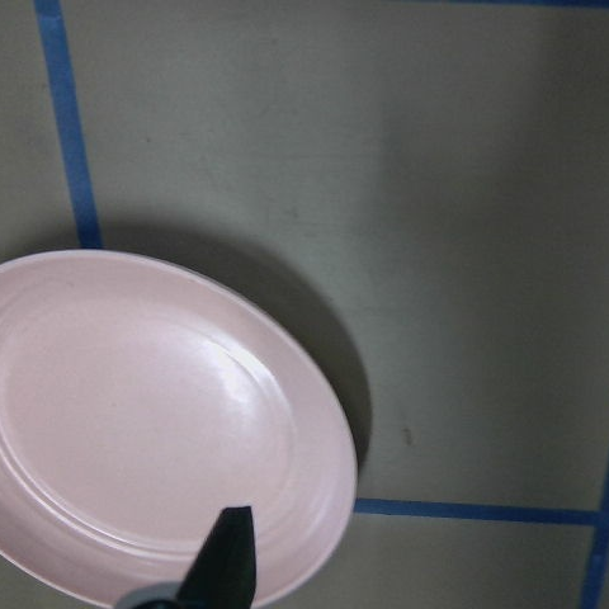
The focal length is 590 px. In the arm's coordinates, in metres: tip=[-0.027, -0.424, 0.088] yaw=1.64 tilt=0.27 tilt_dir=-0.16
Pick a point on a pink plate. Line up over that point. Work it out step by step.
Pink plate: at (145, 402)
Spot straight below the gripper: (427, 342)
Gap right in the image ~ -0.134 m
Gap up in the image ~ -0.031 m
Image right, in the arm's axes = (cos(yaw), sin(yaw)) = (cos(1.64), sin(1.64)) = (-0.069, 0.998)
Image up, in the arm's axes = (-sin(yaw), cos(yaw)) = (-0.998, -0.069)
Move = gap right * image right + gap up * image up = -0.134 * (-0.069, 0.998) + (-0.031) * (-0.998, -0.069) = (0.040, -0.132) m
New position = tip + move = (-0.027, -0.424) + (0.040, -0.132) = (0.013, -0.556) m
Distance to move = sqrt(0.040**2 + (-0.132)**2) = 0.138 m
Lined up already (within 0.02 m)? 0.138 >= 0.02, so no
